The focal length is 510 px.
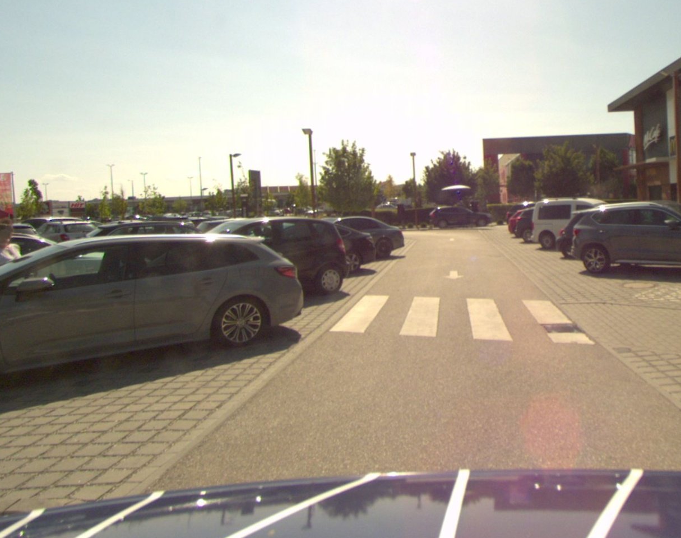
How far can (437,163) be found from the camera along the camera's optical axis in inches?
1742

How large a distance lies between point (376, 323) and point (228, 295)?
2516mm

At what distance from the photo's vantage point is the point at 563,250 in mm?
14466

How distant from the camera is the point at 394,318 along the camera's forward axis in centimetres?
856

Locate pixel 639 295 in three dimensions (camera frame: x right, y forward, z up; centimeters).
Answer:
(572, 876, -56)

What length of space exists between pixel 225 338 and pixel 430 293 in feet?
16.6

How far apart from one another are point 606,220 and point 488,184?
6187cm

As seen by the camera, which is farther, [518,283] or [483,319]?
[518,283]

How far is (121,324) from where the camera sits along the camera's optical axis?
621cm

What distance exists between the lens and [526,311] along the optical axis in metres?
8.46

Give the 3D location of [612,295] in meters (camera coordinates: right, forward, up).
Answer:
(5.28, 9.04, -0.56)

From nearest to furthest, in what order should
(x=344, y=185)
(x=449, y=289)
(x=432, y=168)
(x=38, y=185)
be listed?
1. (x=449, y=289)
2. (x=344, y=185)
3. (x=432, y=168)
4. (x=38, y=185)

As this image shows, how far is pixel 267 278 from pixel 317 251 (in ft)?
11.2

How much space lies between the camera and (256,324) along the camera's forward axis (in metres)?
6.96

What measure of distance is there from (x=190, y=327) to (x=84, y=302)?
3.43 ft

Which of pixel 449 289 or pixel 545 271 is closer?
pixel 449 289

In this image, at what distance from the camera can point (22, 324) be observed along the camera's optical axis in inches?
229

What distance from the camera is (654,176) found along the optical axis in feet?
106

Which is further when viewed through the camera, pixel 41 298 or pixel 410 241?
pixel 410 241

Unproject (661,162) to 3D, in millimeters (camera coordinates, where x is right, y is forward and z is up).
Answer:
(22320, 30809, 7215)

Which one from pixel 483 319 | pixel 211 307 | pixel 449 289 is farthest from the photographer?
pixel 449 289

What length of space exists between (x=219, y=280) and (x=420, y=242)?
19.4m

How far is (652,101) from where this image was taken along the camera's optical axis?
1245 inches
